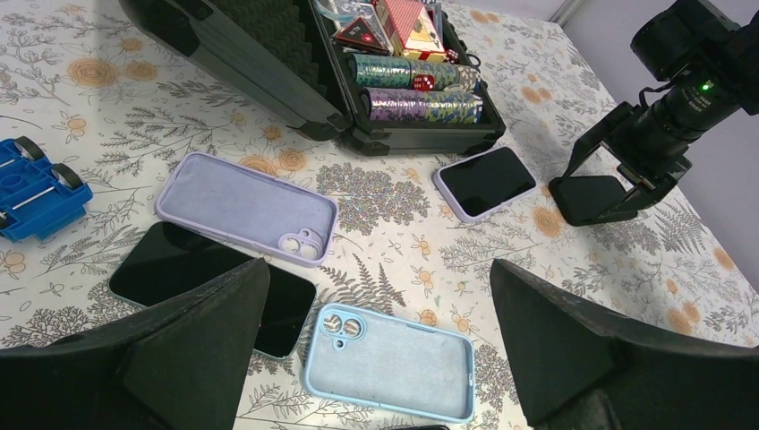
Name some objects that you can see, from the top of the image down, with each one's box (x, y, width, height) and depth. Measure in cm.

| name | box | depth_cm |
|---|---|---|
| black plastic case | [119, 0, 387, 156] | 36.0 |
| red and yellow box | [376, 0, 70, 63] | 47.1 |
| red dice | [413, 74, 22, 17] | 44.2 |
| purple patterned cylinder | [361, 88, 121, 36] | 40.0 |
| blue toy car | [0, 136, 93, 106] | 26.7 |
| black smartphone | [433, 147, 103, 75] | 46.8 |
| lavender phone case | [432, 147, 103, 76] | 44.9 |
| lavender phone case | [156, 152, 182, 115] | 34.6 |
| black smartphone | [108, 222, 208, 136] | 30.3 |
| light blue phone case | [304, 304, 171, 119] | 32.5 |

